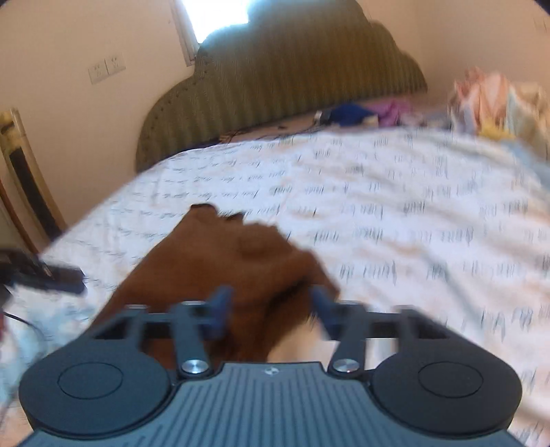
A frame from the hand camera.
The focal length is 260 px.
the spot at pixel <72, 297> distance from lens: 0.32 m
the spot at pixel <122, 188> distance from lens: 0.74 m
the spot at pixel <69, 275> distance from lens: 0.24 m
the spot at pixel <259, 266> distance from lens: 0.26 m
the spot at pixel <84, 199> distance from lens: 0.96 m
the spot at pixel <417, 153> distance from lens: 0.46 m
